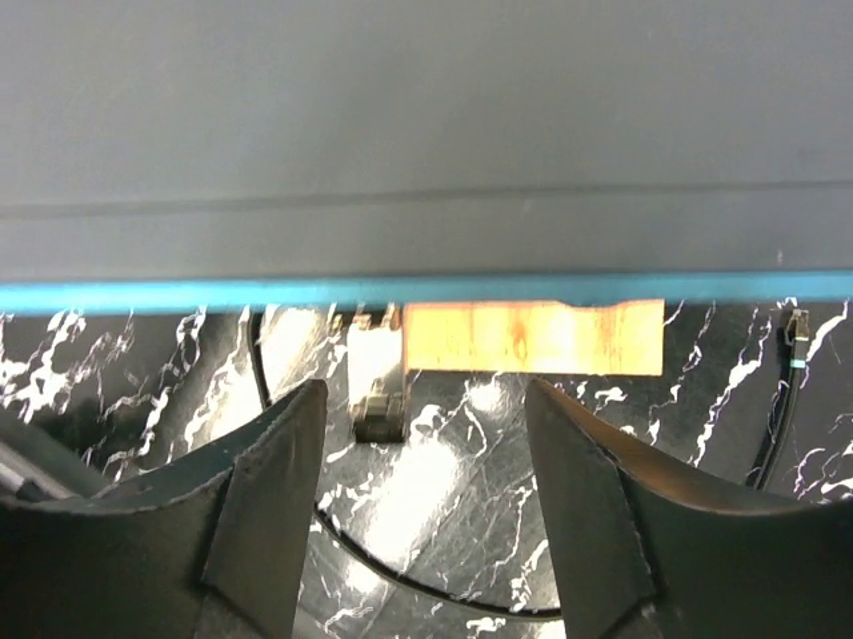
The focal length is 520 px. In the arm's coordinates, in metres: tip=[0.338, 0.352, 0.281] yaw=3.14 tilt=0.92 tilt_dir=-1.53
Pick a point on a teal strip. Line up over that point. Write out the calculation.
Teal strip: pixel (427, 292)
Spot straight below the gripper: (449, 366)
Error right in the image ≈ 0.005 m, after correcting for the viewing angle (in raw pixels, the point is left of the landing spot)
Error up in the image ≈ 0.023 m
Image right, in the arm's axes = (cos(yaw), sin(yaw)) = (cos(3.14), sin(3.14)) = (-1.000, 0.002)
Image up, in the arm's axes = (-sin(yaw), cos(yaw)) = (-0.002, -1.000)
Move = error right × image right + error up × image up = 0.005 × (-1.000, 0.002) + 0.023 × (-0.002, -1.000) = (-0.005, -0.023) m
Target = tip + move = (0.338, 0.352) + (-0.005, -0.023) = (0.333, 0.329) m
Length of the move = √((-0.005)² + (-0.023)²) = 0.024 m
Lined up already (within 0.02 m)? 0.024 ≥ 0.02, so no
